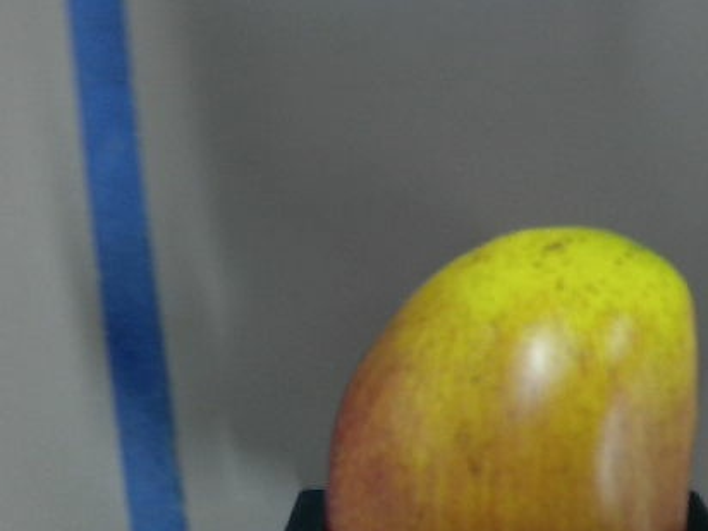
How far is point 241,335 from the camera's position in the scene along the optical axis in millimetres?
175

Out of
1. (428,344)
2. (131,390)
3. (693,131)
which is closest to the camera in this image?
(428,344)

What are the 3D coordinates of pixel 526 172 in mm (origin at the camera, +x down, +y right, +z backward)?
(-19, 35, -161)

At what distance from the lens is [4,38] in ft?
0.545

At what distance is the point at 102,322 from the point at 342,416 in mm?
68

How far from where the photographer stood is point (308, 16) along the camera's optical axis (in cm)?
15.9

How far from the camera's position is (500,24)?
0.156 meters

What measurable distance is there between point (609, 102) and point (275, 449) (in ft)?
0.336

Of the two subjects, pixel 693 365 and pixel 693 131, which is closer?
pixel 693 365

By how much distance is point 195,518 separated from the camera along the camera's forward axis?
186 mm

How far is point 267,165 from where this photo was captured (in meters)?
0.166

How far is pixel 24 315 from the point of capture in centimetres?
17.9

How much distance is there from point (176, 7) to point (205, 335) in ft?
0.220

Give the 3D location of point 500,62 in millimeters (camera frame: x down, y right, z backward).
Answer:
(-40, 29, -157)

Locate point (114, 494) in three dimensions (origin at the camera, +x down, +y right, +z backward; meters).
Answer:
(0.052, -0.054, -0.186)

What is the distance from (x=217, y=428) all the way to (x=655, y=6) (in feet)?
0.416

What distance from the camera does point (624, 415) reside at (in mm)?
116

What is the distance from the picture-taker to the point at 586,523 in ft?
0.374

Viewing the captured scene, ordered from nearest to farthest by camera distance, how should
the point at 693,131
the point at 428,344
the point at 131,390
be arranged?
the point at 428,344
the point at 693,131
the point at 131,390

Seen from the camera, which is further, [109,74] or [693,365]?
[109,74]

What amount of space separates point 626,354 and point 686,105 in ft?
0.210

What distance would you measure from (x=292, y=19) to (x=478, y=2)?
36 millimetres

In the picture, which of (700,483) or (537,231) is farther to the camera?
(700,483)
